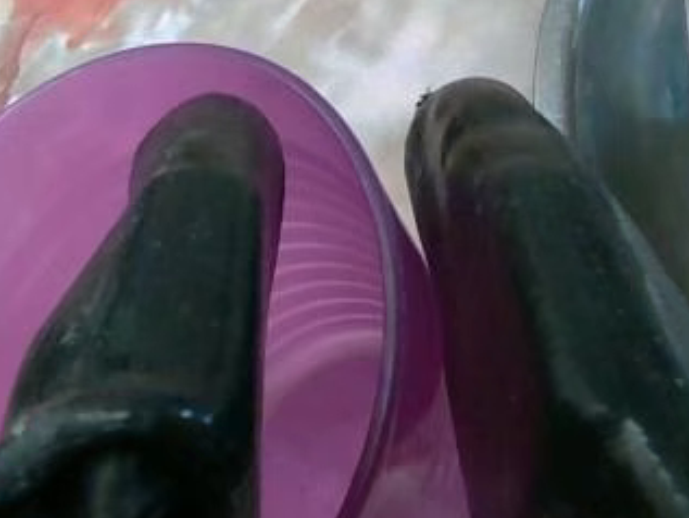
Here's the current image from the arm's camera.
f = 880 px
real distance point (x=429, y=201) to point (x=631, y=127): 6 centimeters.
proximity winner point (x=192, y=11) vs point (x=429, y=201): Point (x=429, y=201).
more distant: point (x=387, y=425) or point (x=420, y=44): Point (x=420, y=44).
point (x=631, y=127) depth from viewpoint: 14 centimeters.
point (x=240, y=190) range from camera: 7 centimeters.
